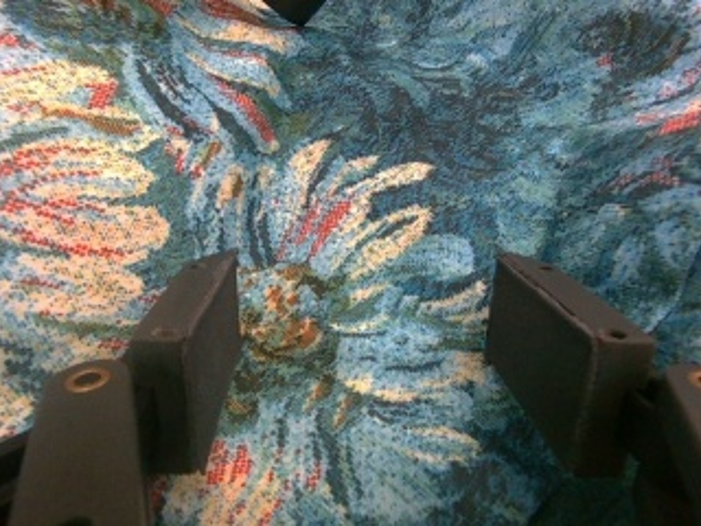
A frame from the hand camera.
**Find the distance between the spot at pixel column 520, row 198 and the camera.**
10.0 cm

**What's nearer the camera in this picture, the patterned cloth at column 331, row 198 or the spot at pixel column 180, row 441?**
the spot at pixel column 180, row 441

**Which one is more distant from the lens: the spot at pixel column 419, row 147 or the spot at pixel column 555, row 316?**
the spot at pixel column 419, row 147

**farther from camera: the spot at pixel column 445, row 264 than the spot at pixel column 675, row 404?**
yep

**Find the distance between the spot at pixel column 388, row 316 and the patterned cloth at column 331, row 198.**
2.7 cm

**How much distance separates the camera from the spot at pixel column 388, row 316?**
9.1 cm

**distance from the spot at pixel column 180, row 441 to the spot at pixel column 419, row 147?**
7.8 cm

